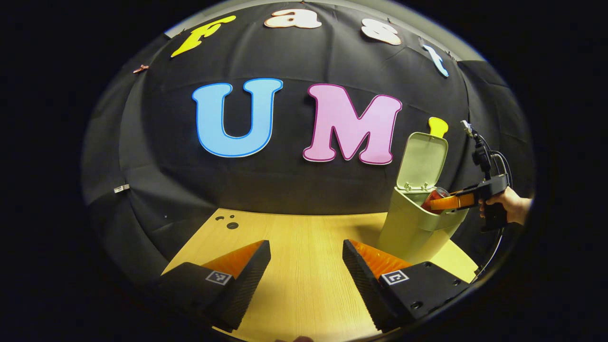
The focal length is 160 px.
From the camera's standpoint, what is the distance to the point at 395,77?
388 millimetres

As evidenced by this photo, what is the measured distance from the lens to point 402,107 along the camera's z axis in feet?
1.429

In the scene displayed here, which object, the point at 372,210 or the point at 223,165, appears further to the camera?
the point at 372,210

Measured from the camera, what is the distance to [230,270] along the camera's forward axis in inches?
3.03

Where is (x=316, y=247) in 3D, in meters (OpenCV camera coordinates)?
(0.041, 0.287, 0.478)

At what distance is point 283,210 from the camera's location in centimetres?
63.1

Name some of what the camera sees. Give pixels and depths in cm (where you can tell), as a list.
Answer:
- can (433,196)
- desktop (304,237): 52.9 cm
- bin (413,228): 26.5 cm

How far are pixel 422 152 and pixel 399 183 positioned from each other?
0.435 ft

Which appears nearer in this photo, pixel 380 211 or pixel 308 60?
pixel 308 60

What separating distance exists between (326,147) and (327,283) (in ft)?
1.574

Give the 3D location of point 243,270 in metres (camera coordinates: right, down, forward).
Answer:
(-0.043, 0.076, 0.080)

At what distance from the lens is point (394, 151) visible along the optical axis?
1.651 ft

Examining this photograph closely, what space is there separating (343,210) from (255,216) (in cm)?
38.9

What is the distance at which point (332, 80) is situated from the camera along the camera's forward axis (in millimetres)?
403

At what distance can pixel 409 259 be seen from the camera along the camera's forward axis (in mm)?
265

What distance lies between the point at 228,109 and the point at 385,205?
0.774m

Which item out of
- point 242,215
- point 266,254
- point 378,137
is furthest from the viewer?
point 242,215

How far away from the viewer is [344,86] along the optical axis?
1.350ft
